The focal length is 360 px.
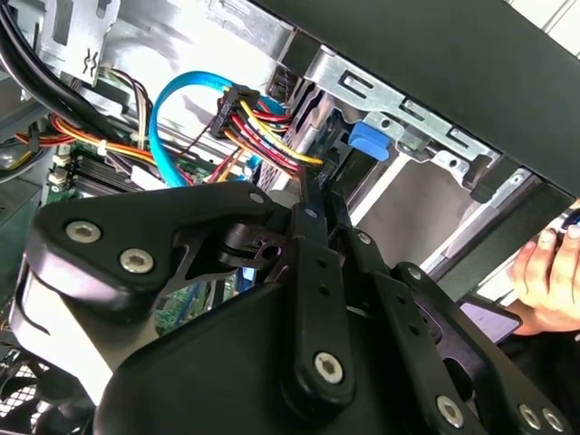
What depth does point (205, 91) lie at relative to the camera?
0.934 feet

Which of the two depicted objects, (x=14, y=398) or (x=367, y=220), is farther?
(x=14, y=398)

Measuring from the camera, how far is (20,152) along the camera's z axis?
292mm

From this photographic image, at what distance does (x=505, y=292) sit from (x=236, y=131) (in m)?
0.416

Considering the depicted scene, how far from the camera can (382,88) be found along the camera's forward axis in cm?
12.1

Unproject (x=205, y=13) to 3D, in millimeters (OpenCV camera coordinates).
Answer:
(-26, -62, 108)

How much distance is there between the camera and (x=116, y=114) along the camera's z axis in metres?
0.286

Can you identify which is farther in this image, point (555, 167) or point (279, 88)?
point (279, 88)

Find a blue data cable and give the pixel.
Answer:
(155,132)

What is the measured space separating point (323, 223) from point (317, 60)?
0.175 feet

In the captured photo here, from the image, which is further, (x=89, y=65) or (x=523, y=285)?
(x=523, y=285)

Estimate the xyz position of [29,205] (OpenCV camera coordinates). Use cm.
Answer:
(-23.4, -0.9, 31.9)

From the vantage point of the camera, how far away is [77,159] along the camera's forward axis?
295 millimetres

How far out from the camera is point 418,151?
149mm

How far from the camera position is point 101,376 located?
0.064 meters

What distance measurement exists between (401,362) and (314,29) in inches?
3.72

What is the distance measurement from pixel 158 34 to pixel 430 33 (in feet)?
0.725

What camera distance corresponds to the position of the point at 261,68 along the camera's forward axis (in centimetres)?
27.7
